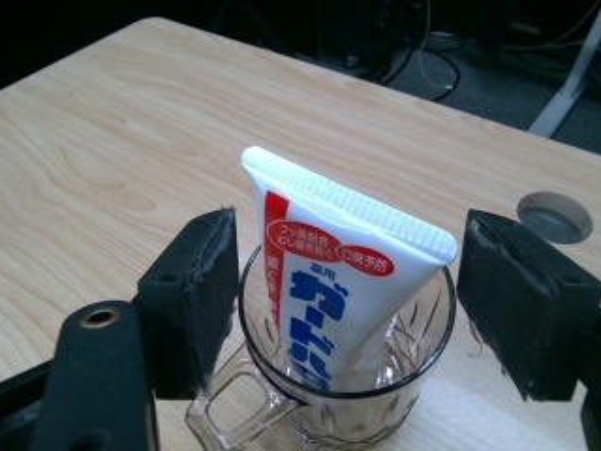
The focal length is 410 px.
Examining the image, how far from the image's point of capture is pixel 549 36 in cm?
157.3

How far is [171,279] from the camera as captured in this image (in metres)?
0.072

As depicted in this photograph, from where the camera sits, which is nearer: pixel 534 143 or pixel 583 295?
pixel 583 295

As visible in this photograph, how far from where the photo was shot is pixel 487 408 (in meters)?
0.206

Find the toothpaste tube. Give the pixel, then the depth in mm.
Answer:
(333, 282), 112 mm

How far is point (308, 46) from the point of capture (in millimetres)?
1556

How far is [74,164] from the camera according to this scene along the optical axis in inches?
14.40

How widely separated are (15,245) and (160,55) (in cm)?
27.9

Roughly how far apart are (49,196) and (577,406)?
0.393 metres

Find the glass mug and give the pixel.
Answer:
[342,376]

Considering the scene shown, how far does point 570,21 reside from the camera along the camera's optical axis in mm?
1478

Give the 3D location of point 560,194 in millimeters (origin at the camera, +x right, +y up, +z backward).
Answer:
(192, 23, -292)

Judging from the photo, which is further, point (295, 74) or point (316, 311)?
point (295, 74)

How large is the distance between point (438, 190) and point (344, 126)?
108 millimetres

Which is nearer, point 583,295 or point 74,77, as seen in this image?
point 583,295

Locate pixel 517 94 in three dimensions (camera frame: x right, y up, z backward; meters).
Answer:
(0.778, 0.468, -1.425)

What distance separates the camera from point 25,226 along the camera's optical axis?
1.059 feet

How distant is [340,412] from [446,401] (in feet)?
0.338

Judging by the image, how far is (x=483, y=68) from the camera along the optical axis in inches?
61.14

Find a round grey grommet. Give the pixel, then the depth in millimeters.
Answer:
(554,215), 294 millimeters
